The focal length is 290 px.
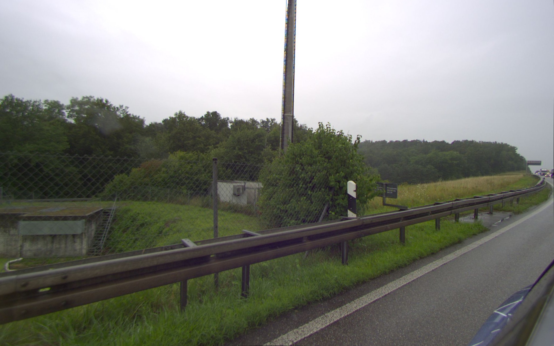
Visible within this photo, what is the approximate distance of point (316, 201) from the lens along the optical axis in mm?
5492

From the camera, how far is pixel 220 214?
2712cm

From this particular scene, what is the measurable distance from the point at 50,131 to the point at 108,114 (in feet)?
42.5

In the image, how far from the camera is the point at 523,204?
13286 millimetres

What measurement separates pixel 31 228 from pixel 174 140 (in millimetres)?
46275

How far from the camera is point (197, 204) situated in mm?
30588

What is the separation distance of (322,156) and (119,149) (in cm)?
5860

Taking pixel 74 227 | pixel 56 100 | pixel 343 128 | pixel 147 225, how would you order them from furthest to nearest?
pixel 56 100 → pixel 147 225 → pixel 74 227 → pixel 343 128

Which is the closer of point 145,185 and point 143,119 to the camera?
point 145,185

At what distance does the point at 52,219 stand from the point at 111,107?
4029 cm

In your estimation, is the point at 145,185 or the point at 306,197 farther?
the point at 145,185

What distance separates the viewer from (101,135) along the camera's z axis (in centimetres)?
5839

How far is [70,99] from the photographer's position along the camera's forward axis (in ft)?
222

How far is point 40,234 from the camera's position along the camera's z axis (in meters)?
22.1

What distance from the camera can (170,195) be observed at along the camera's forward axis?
1268 inches

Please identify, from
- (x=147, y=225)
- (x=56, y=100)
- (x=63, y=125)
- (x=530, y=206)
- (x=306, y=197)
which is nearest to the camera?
(x=306, y=197)

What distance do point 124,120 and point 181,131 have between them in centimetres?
1231

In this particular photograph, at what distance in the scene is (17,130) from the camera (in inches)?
1653

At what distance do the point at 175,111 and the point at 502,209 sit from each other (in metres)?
68.7

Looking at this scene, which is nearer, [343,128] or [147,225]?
[343,128]

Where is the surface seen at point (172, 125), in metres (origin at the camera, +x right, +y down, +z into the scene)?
(-24.37, -10.18, 69.05)

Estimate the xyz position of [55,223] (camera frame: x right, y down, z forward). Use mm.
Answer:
(-16647, 3975, 21859)

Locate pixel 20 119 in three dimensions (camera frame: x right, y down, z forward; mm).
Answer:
(-38096, -7324, 43166)
